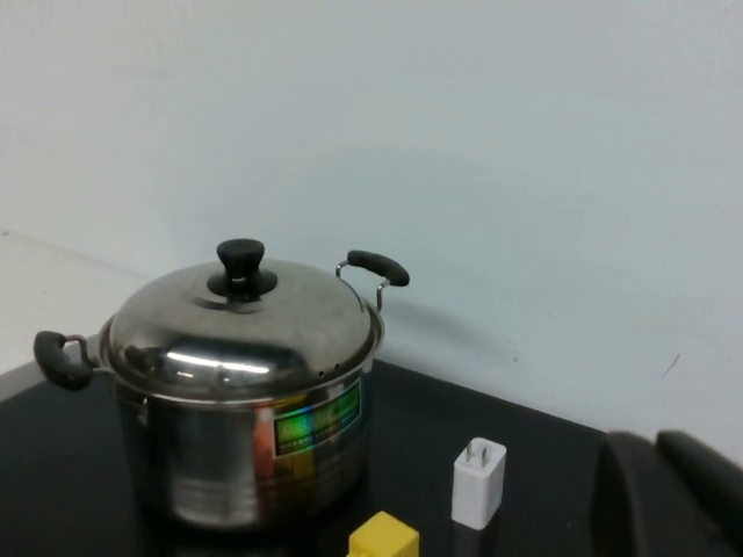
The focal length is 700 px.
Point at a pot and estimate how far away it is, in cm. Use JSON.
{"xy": [233, 454], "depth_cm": 51.2}
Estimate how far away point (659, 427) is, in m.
0.676
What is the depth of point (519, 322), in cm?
72.0
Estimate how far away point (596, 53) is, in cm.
59.1
